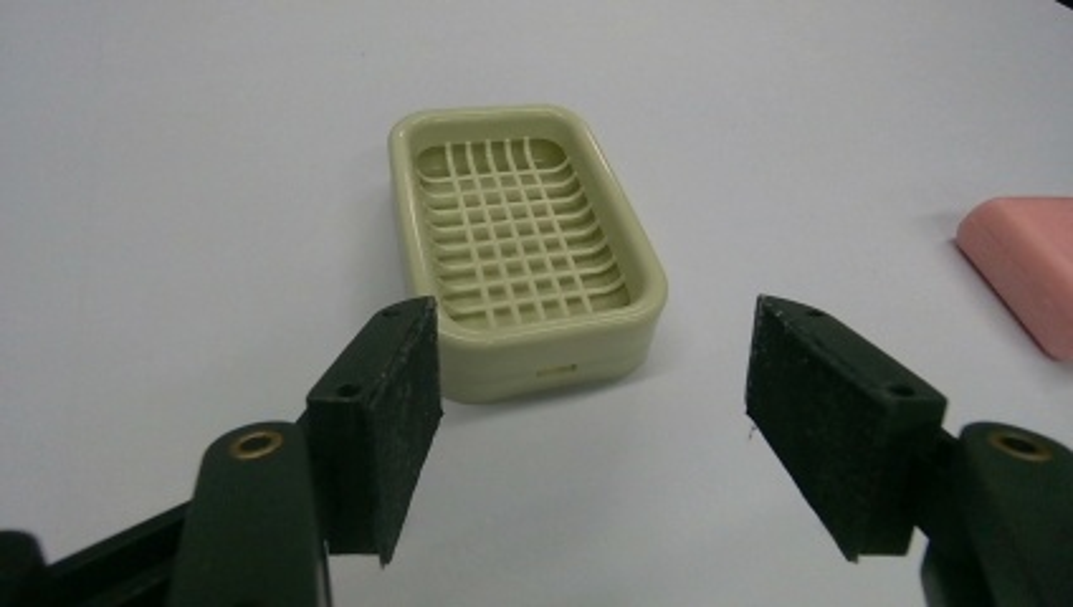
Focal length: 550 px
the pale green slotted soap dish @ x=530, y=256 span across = 84mm.
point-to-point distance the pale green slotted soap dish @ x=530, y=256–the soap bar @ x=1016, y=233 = 211mm.
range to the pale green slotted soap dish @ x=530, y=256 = 208mm.
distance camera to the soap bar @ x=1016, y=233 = 234mm.
